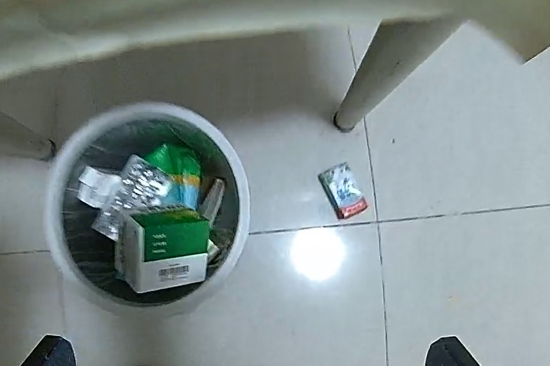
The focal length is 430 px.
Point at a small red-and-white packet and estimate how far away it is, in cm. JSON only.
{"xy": [343, 190], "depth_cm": 72.8}
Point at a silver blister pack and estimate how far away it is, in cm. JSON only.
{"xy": [134, 193], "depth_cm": 54.3}
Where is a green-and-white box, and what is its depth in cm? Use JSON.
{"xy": [168, 249], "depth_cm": 48.3}
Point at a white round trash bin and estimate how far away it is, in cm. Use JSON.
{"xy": [62, 248], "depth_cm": 50.1}
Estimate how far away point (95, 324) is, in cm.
72.7
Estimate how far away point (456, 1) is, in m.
0.223
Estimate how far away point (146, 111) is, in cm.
49.9
